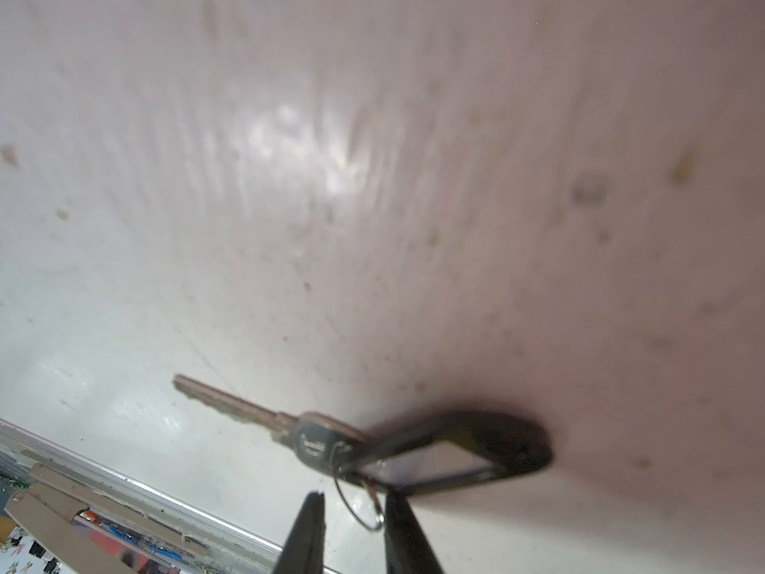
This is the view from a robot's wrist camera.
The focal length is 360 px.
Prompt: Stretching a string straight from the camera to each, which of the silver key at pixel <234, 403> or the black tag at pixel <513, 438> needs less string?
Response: the black tag

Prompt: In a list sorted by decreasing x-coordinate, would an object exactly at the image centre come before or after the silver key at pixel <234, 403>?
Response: before

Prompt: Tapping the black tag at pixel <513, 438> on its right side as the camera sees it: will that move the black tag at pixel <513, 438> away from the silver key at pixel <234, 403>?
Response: no

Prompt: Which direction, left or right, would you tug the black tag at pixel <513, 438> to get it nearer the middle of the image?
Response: left

